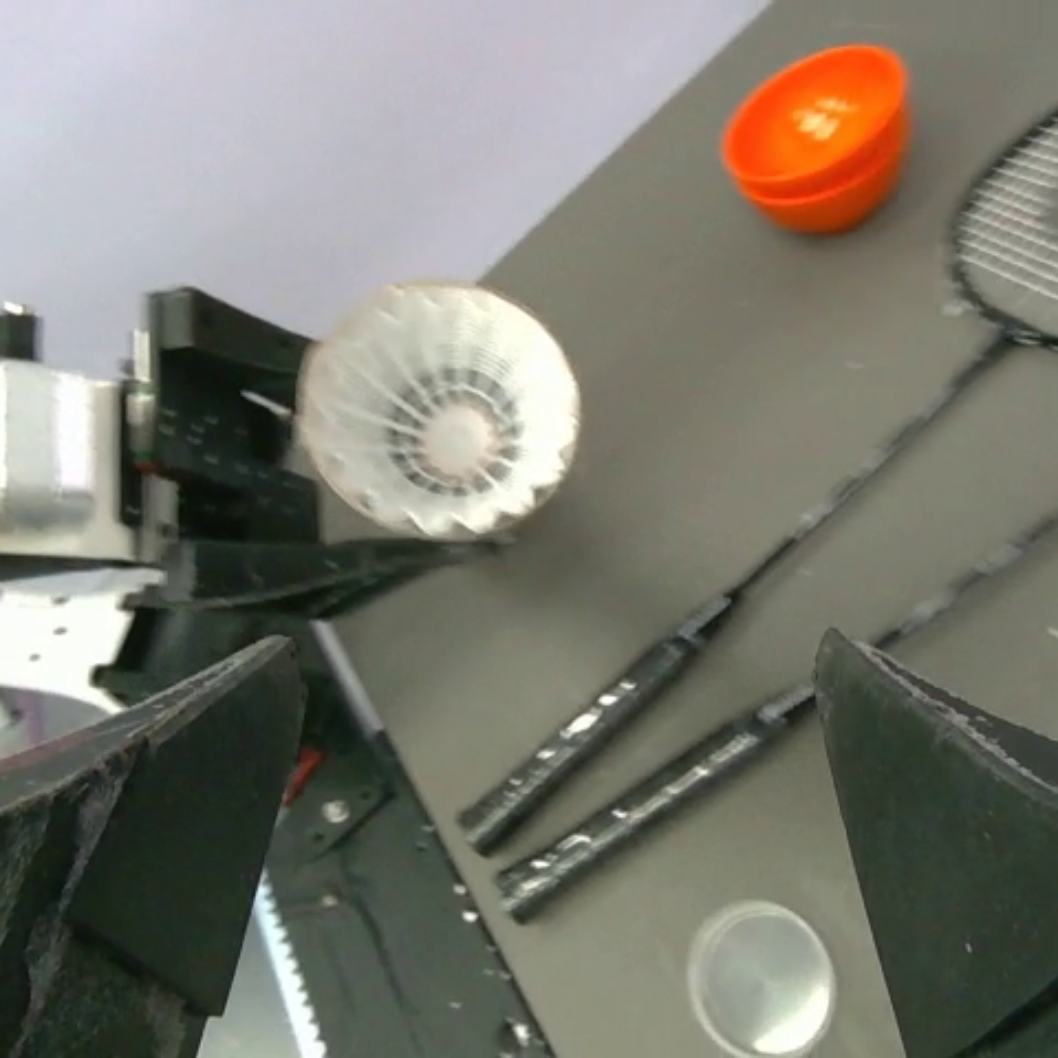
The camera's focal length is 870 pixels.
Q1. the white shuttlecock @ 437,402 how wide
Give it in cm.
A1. 6.4 centimetres

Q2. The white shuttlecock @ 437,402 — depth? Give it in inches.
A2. 8.8 inches

